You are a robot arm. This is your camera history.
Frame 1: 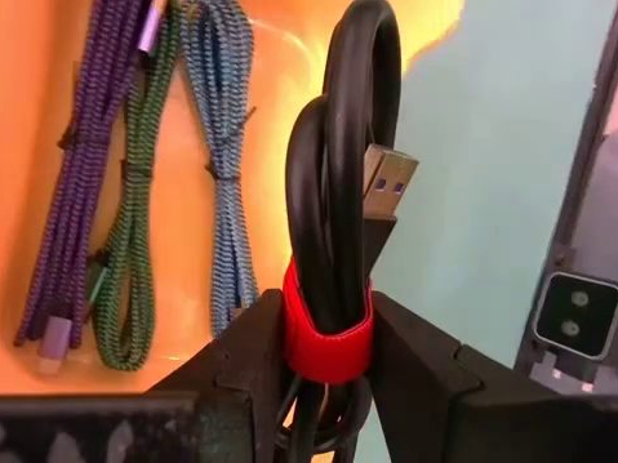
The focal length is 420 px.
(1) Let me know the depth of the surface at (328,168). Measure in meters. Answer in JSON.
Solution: {"answer_m": 0.08}
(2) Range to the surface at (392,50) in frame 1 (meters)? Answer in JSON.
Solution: {"answer_m": 0.10}
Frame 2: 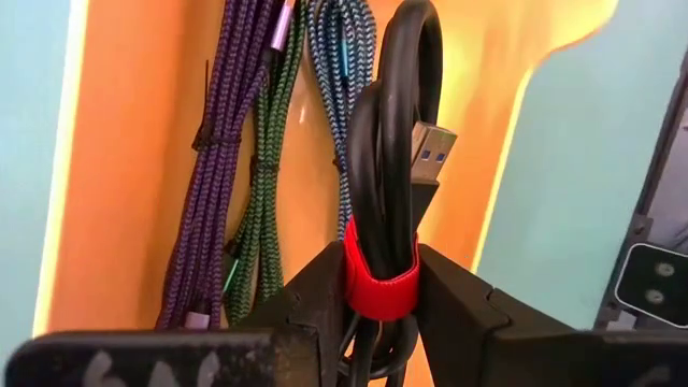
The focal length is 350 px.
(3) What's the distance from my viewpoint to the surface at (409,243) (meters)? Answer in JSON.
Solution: {"answer_m": 0.09}
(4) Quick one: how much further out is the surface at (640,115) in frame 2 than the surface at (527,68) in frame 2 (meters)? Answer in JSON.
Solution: {"answer_m": 0.13}
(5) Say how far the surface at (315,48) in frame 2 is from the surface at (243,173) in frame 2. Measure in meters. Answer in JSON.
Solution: {"answer_m": 0.06}
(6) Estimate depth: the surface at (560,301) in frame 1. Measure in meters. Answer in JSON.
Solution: {"answer_m": 0.27}
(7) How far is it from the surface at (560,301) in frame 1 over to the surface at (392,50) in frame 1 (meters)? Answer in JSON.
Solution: {"answer_m": 0.24}
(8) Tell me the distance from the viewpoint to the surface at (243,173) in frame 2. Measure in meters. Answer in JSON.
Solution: {"answer_m": 0.16}
